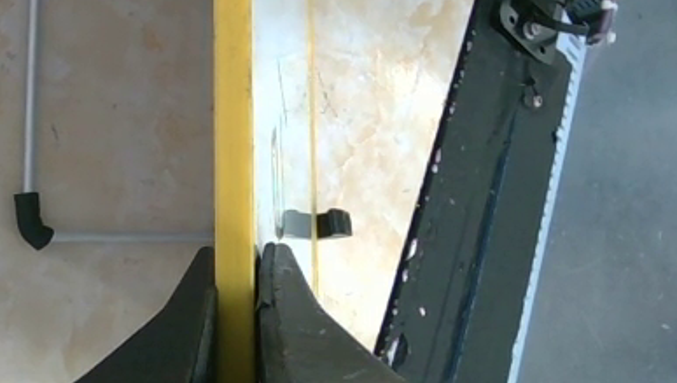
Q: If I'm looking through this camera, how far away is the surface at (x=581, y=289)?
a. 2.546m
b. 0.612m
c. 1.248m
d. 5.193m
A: b
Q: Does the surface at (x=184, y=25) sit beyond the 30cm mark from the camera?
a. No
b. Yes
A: b
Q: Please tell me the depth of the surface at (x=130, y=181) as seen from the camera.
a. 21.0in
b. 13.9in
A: b
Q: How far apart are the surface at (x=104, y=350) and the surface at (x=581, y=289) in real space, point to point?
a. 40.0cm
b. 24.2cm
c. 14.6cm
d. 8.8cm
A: a
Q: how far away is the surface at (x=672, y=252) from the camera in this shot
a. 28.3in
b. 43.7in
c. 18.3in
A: a
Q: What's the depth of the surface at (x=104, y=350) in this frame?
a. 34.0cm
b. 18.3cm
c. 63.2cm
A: a
